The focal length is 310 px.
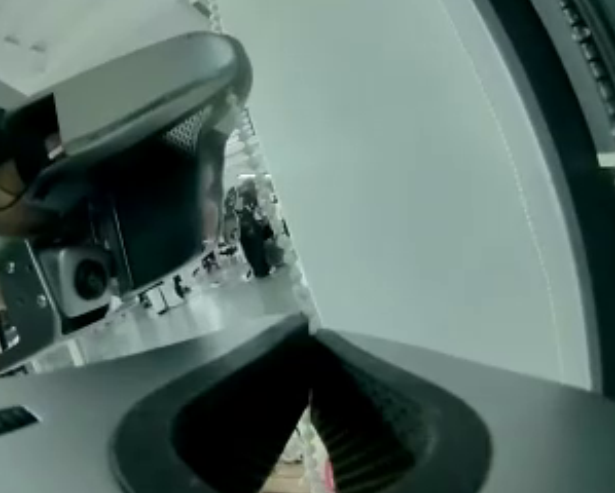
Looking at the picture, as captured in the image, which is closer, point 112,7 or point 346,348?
point 346,348

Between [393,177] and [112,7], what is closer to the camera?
[393,177]

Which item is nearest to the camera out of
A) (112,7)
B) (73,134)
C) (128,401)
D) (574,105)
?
(128,401)

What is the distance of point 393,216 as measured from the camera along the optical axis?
0.821 feet

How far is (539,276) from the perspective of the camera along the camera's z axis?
7.99 inches

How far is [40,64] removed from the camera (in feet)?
5.059

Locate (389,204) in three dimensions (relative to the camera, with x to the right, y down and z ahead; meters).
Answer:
(0.068, -0.034, 0.251)

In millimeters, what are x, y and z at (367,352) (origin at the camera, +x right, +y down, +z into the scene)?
(17, 31, 90)

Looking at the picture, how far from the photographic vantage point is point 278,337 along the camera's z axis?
0.300 feet

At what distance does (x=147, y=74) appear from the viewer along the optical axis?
0.092 m

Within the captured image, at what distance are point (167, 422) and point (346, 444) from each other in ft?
0.193

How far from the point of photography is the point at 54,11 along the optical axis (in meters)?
1.247

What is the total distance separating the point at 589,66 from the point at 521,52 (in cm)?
5.7

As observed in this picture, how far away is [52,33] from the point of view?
142.8cm

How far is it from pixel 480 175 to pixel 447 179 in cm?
2.6

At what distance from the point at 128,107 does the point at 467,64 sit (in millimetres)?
255

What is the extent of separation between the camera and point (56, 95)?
0.088m

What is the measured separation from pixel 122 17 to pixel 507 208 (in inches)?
88.34

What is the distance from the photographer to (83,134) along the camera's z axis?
0.090 metres

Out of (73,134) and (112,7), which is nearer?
(73,134)

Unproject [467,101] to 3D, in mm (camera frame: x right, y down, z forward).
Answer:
(133, -113, 216)

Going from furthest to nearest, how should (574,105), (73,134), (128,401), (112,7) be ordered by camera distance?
(112,7), (574,105), (73,134), (128,401)

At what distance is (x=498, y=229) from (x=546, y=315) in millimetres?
76
